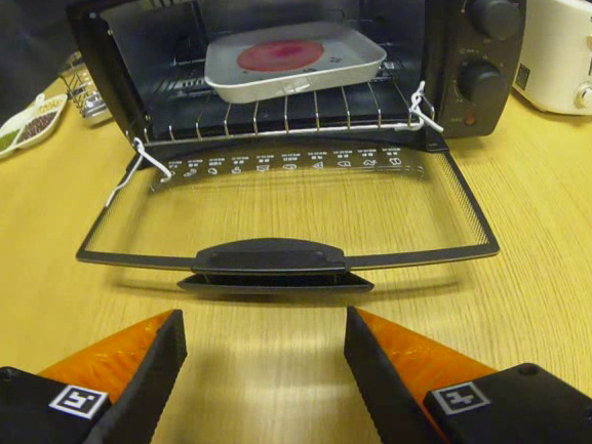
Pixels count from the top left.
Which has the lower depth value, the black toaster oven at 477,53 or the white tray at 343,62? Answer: The black toaster oven.
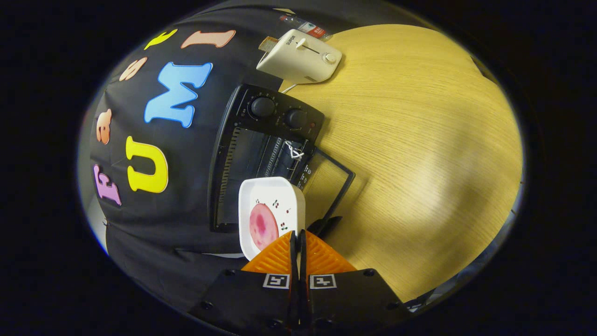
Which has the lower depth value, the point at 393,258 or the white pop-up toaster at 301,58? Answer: The point at 393,258.
